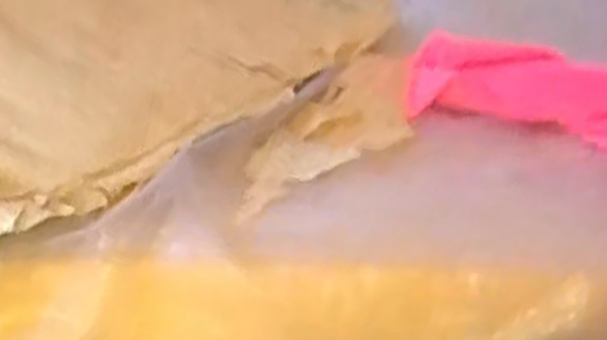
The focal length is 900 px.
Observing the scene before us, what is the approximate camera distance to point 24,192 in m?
0.476

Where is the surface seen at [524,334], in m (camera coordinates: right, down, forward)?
(0.122, 0.091, 0.485)

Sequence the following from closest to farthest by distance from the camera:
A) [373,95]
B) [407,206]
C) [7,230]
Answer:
[7,230]
[407,206]
[373,95]

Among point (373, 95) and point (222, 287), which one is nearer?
point (222, 287)

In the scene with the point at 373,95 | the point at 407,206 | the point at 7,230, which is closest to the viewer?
the point at 7,230

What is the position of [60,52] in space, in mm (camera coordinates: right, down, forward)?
(-147, -71, 577)

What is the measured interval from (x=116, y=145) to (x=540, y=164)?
259mm

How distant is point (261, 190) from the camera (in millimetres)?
517

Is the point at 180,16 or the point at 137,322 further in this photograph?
the point at 180,16

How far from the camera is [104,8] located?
0.640 m

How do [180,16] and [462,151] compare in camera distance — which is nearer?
[462,151]

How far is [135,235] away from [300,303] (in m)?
0.093

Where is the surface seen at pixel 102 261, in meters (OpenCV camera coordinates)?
(-0.103, 0.048, 0.479)

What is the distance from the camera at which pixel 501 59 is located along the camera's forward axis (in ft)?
1.965

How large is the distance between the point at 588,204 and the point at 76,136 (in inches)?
11.94

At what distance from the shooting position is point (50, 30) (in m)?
0.602

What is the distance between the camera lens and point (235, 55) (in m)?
0.590

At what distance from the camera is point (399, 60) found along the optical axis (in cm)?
61.6

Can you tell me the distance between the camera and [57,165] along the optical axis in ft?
1.651

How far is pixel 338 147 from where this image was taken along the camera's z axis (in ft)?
1.776

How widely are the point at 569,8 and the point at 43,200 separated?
442 millimetres

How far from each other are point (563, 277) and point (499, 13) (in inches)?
11.93

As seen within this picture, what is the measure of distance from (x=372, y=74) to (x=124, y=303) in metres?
0.226
